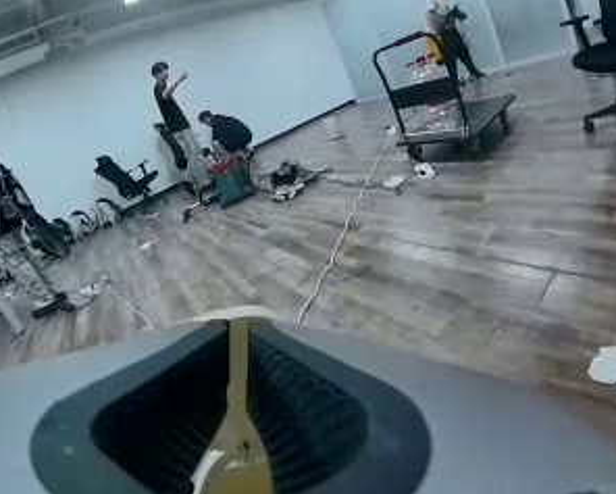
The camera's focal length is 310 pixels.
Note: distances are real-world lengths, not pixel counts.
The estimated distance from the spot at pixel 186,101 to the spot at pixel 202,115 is 0.61 metres.
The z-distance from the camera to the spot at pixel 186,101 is 4.54 metres.
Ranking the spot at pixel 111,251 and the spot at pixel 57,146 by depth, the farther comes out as the spot at pixel 57,146.
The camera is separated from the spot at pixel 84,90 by 3.65 metres.
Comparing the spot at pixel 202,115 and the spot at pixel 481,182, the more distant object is the spot at pixel 202,115.
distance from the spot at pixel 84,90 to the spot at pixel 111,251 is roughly 2.88 metres
